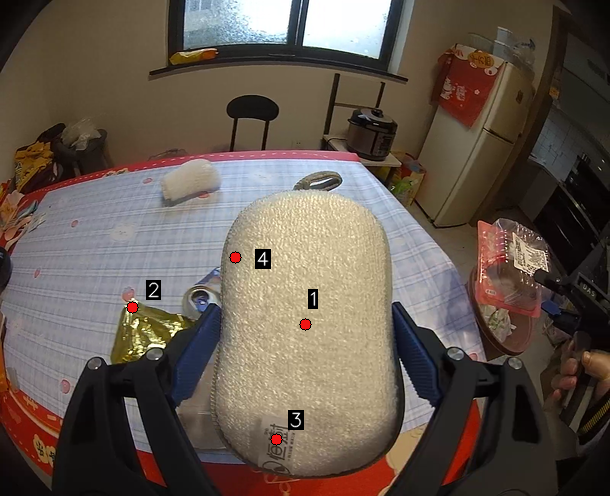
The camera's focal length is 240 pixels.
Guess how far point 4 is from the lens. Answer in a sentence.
I'd say 4.3 inches.
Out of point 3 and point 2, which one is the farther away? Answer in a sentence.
The more distant is point 2.
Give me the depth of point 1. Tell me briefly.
3.5 inches from the camera.
